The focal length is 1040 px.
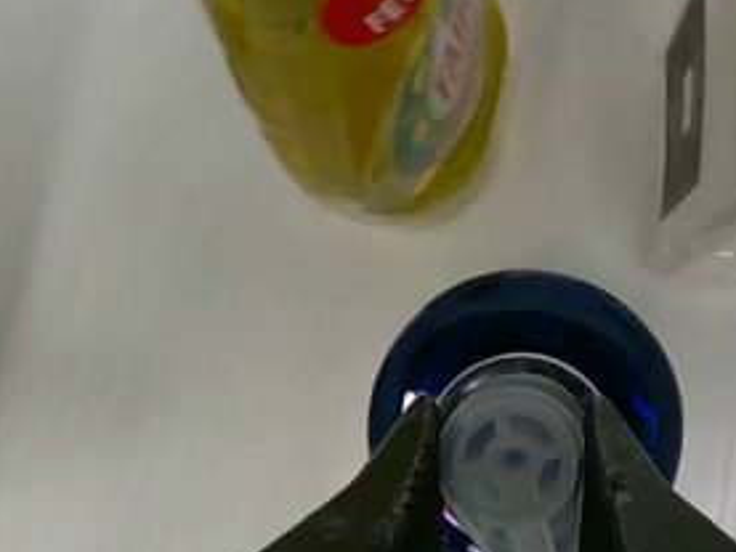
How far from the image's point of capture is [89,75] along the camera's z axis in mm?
366

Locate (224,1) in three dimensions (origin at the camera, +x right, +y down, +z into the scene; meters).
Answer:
(-0.025, -0.050, 0.196)

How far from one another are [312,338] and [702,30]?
170 millimetres

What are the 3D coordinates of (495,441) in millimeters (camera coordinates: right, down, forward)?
(18, 23, 141)

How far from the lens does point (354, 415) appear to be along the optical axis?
1.122ft

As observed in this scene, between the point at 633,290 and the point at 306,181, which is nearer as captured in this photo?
the point at 306,181

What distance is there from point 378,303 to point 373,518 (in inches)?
9.29

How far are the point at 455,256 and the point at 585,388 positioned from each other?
193 millimetres

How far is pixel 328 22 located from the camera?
0.189 metres

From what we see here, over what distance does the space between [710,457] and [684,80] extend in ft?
0.431

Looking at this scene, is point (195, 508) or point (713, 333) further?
point (195, 508)

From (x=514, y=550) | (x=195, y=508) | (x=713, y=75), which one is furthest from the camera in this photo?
(x=195, y=508)

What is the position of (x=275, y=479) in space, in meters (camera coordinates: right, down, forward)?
(-0.029, 0.065, 0.345)

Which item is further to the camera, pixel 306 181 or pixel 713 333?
pixel 713 333

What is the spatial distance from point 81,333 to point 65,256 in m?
0.026

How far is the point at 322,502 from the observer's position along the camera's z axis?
10.5cm

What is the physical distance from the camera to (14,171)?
1.205ft

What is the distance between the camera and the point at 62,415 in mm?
358

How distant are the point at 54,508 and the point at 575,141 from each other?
0.678 feet

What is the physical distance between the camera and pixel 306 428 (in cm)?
34.4

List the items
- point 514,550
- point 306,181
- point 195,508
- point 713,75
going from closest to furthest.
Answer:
point 514,550, point 713,75, point 306,181, point 195,508

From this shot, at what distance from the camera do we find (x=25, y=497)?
0.357 meters

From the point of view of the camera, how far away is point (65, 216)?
0.363 m
